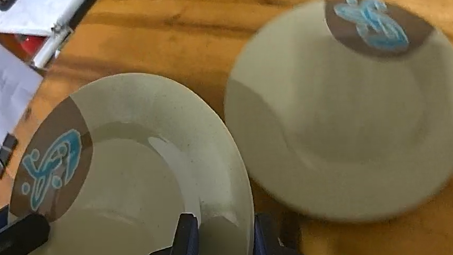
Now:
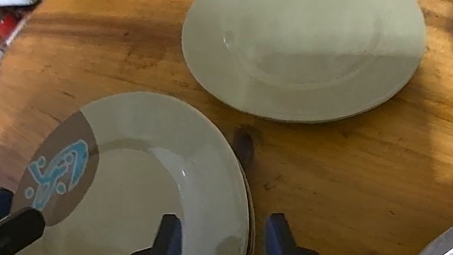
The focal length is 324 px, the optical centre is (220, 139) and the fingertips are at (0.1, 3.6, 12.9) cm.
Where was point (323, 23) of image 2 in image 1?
[372, 95]
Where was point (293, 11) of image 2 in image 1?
[341, 80]
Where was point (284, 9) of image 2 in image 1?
[330, 75]
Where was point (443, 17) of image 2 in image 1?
out of view
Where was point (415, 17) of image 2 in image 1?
out of view
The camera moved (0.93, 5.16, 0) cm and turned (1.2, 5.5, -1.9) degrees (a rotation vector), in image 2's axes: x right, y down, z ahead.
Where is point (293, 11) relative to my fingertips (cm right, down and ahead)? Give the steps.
Same point in image 1: (341, 80)
Lens distortion: too large to triangulate
Depth ≈ 19.5 cm
Right of the camera ≈ 4.7 cm
Down from the camera ≈ -8.3 cm
From the fingertips = (right, down, depth) − fingertips = (4.7, -8.3, 19.5) − (0.1, 3.6, 12.9) = (4.6, -11.9, 6.6) cm
Between the fingers? no
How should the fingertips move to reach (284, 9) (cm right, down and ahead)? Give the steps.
Same point in image 1: (330, 75)
Lens distortion: too large to triangulate
Depth ≈ 19.7 cm
Right of the camera ≈ 4.2 cm
Down from the camera ≈ -8.5 cm
From the fingertips = (right, down, depth) − fingertips = (4.2, -8.5, 19.7) − (0.1, 3.6, 12.9) = (4.1, -12.1, 6.8) cm
Between the fingers? no
